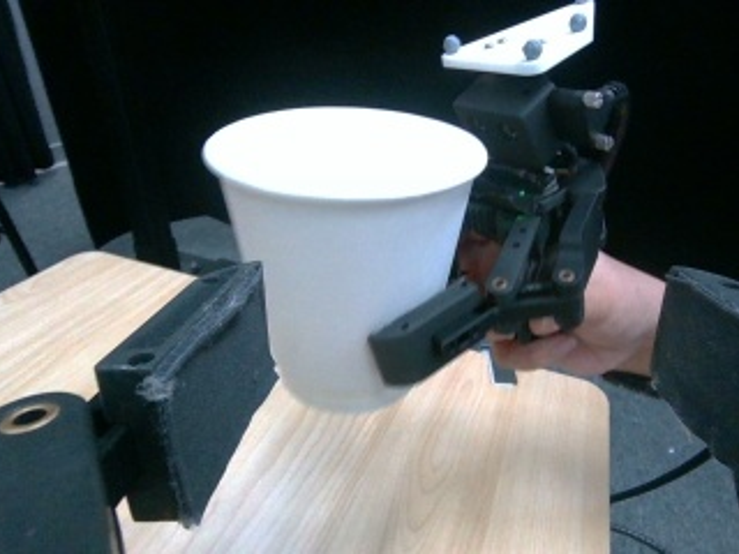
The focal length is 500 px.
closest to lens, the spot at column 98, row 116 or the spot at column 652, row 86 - the spot at column 652, row 86
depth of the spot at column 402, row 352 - 16 centimeters
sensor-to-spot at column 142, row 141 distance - 136 centimeters
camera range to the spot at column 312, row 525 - 33 centimeters
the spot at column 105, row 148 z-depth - 143 centimeters
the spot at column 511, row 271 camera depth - 17 centimeters
